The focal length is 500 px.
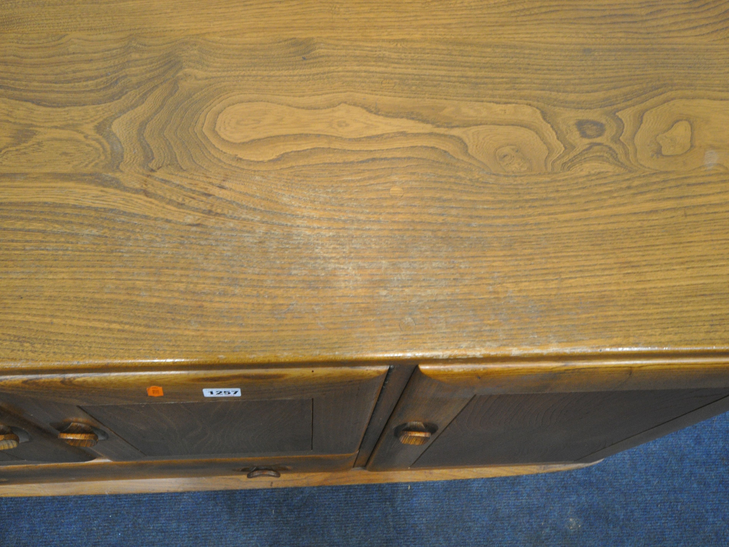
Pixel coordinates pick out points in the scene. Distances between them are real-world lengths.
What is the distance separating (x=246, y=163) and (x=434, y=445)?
439 millimetres

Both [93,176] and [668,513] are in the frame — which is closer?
[93,176]

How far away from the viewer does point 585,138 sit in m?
0.49

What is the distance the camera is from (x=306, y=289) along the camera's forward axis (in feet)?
1.32

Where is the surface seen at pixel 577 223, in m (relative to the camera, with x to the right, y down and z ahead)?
(0.19, -0.04, 0.44)

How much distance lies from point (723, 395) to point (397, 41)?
488mm

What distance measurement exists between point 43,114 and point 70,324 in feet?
0.74

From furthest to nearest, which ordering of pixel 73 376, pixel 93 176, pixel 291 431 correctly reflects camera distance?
pixel 291 431 > pixel 93 176 > pixel 73 376

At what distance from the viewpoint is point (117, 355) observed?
1.22 feet

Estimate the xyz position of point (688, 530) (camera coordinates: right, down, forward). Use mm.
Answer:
(595, 472, 923)

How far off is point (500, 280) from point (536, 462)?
0.60 metres

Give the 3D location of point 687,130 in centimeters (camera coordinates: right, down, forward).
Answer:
(32, -14, 49)

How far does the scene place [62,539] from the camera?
0.87m

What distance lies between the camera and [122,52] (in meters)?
0.50

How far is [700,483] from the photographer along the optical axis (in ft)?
3.15

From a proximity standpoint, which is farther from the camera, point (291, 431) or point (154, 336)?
point (291, 431)

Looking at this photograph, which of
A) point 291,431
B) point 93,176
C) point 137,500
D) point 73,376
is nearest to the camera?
point 73,376

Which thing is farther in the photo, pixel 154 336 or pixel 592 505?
pixel 592 505

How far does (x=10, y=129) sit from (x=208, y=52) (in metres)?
0.20

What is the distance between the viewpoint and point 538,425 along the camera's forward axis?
0.59 metres

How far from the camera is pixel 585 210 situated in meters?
0.45

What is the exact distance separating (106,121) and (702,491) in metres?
1.15

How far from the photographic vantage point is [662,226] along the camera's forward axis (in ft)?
1.45
